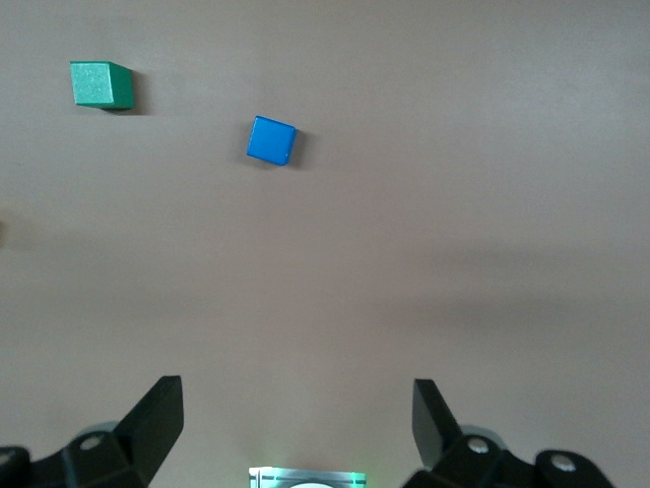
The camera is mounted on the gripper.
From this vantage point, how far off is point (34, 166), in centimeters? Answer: 54.0 centimeters, roughly.
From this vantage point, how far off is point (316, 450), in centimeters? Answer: 62.9 centimeters, roughly.
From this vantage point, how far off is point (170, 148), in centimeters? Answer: 53.1 centimeters, roughly.
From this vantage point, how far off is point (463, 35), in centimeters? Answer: 49.4 centimeters, roughly.
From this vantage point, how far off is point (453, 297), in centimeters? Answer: 57.0 centimeters, roughly.
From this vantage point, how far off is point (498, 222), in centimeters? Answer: 54.5 centimeters, roughly.
